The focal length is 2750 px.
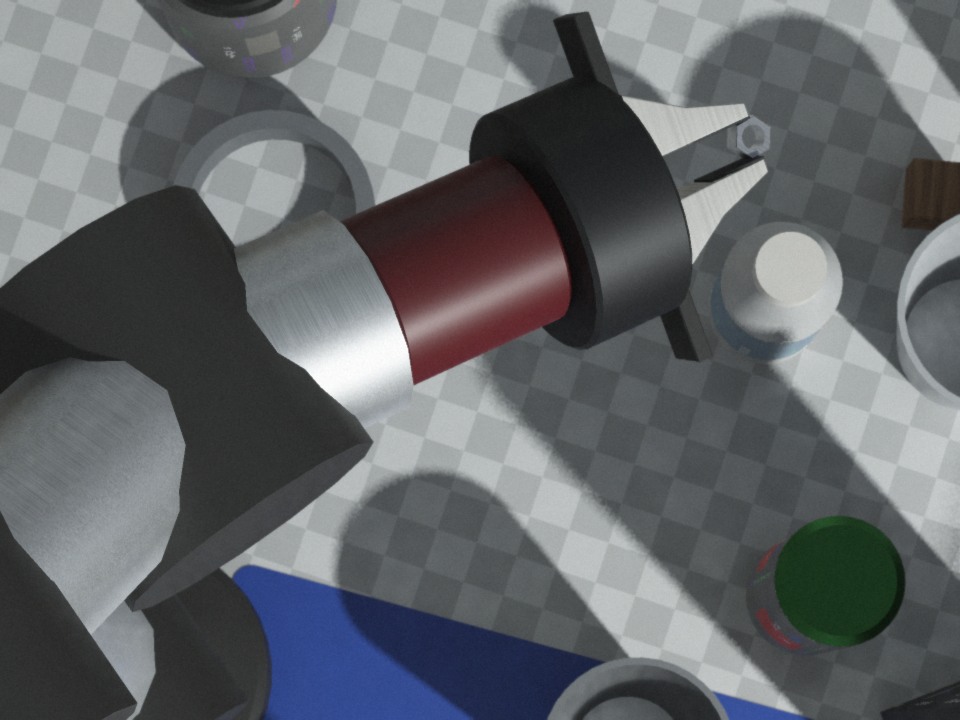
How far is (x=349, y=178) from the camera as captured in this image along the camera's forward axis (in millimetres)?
1250

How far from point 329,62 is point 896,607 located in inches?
14.80

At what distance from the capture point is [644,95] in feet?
4.186

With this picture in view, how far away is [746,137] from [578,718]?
0.279m

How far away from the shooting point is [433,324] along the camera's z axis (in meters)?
0.864

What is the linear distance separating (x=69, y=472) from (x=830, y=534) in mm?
423

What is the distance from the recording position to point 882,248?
1.266 m

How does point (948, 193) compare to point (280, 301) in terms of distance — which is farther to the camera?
point (948, 193)

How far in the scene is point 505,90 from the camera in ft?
4.188

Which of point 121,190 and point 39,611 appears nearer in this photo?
point 39,611

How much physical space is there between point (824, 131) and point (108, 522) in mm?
577

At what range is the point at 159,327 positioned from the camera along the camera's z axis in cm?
82.0

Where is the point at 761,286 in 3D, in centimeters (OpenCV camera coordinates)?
(11.8, -3.1, 115.1)

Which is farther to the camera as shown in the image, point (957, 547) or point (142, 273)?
point (957, 547)

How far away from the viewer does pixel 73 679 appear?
73.7cm

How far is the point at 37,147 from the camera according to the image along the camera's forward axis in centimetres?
127.3

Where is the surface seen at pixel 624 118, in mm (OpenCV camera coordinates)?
(46, -77, 879)
